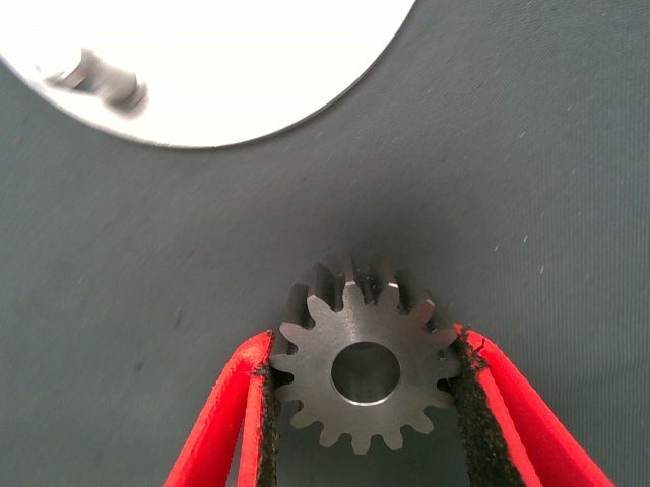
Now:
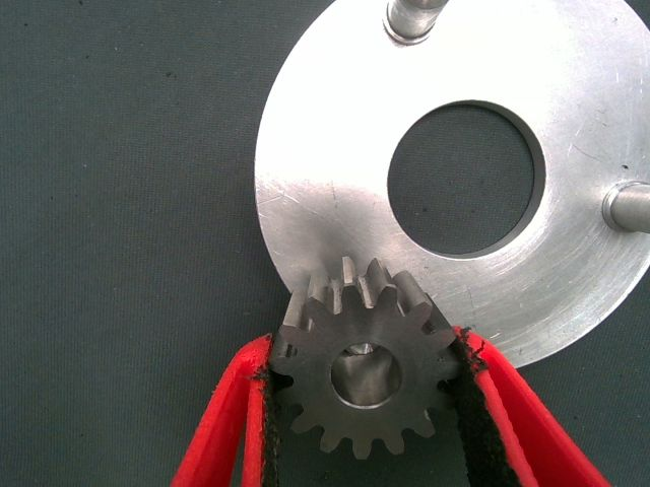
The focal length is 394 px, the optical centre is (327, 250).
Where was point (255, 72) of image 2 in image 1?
out of view
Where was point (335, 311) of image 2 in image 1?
moved
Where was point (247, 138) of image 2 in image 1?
out of view
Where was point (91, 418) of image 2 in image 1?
out of view
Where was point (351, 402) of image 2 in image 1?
moved
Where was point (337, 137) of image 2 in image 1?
out of view
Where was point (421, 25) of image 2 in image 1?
out of view
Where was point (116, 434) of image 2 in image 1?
out of view
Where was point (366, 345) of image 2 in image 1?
moved
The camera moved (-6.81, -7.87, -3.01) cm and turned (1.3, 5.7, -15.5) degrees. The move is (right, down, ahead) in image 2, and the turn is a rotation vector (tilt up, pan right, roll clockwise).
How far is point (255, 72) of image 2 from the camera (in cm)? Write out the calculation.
In image 1: out of view, so can't triangulate
Depth ≈ 12.3 cm
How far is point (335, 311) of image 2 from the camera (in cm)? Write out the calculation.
In image 1: it moved, so can't triangulate
Depth ≈ 8.2 cm
